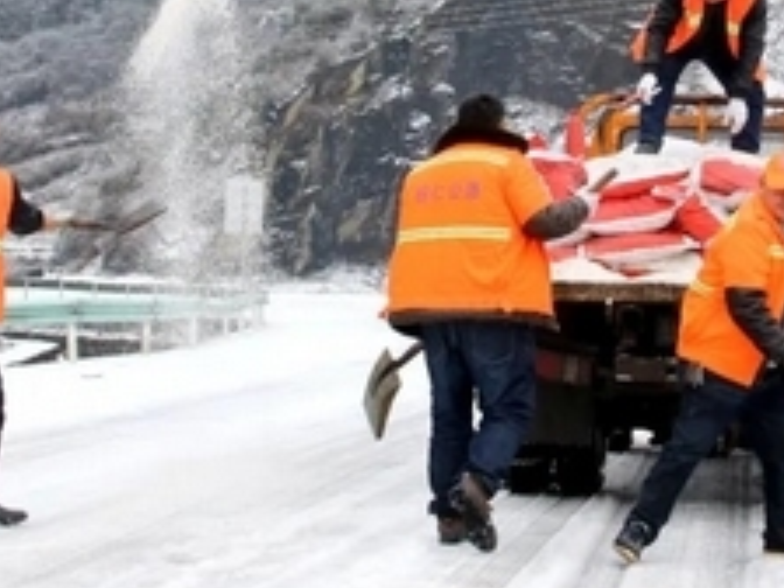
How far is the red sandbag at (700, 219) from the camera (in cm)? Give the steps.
Edges: (679, 204), (715, 235)
Actual size ≈ 21.3 cm
Size in pixels = √((715 - 679)² + (235 - 204)²) = 48 px
Focal length ≈ 1860 px
Distance from the camera = focal length · actual size / size in pixels = 1860 · 21.3 / 48 = 825.4 cm
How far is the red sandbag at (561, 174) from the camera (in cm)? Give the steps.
Edges: (534, 169), (585, 169)
Actual size ≈ 24.1 cm
Size in pixels = 585 - 534 = 51 px
Distance from the camera = focal length · actual size / size in pixels = 1860 · 24.1 / 51 = 878.9 cm
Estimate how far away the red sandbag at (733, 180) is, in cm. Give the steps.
Edges: (697, 177), (760, 177)
Actual size ≈ 28.9 cm
Size in pixels = 760 - 697 = 63 px
Distance from the camera = focal length · actual size / size in pixels = 1860 · 28.9 / 63 = 853.2 cm
